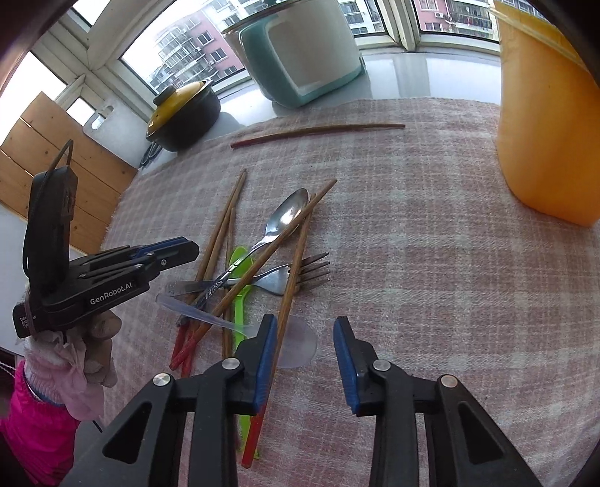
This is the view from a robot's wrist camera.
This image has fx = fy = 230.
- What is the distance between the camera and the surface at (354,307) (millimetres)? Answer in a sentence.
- The depth of the surface at (354,307) is 145 mm.
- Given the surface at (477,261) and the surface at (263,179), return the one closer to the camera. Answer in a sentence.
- Of the surface at (477,261) and the surface at (263,179), nearest the camera position is the surface at (477,261).
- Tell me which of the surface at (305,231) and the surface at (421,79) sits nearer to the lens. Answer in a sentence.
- Between the surface at (305,231) and the surface at (421,79), the lens is nearest to the surface at (305,231).
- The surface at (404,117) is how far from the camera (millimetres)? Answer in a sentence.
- The camera is separated from the surface at (404,117) by 186 mm.
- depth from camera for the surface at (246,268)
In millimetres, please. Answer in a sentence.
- The picture puts the surface at (246,268) at a depth of 183 mm.
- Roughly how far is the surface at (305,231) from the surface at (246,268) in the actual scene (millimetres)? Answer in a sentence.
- Measured in 3D, the distance from the surface at (305,231) to the surface at (246,268) is 56 mm.
